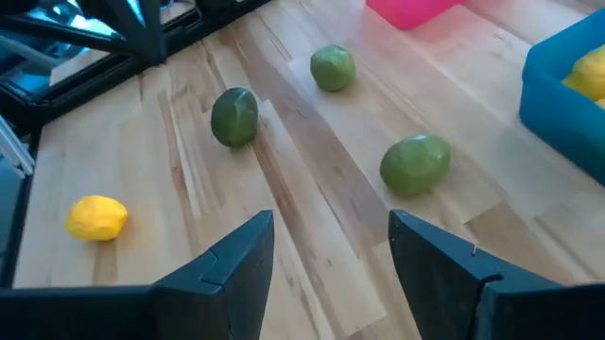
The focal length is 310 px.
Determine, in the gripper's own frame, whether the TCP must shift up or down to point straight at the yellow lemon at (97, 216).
Move the gripper down.
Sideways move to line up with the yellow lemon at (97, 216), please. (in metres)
Maybe 0.229 m left.
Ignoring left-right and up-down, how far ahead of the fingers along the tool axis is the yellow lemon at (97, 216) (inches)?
I'd say 7.2 in.
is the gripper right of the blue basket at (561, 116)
no
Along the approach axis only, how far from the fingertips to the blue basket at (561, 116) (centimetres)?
Around 13.0 cm forward.
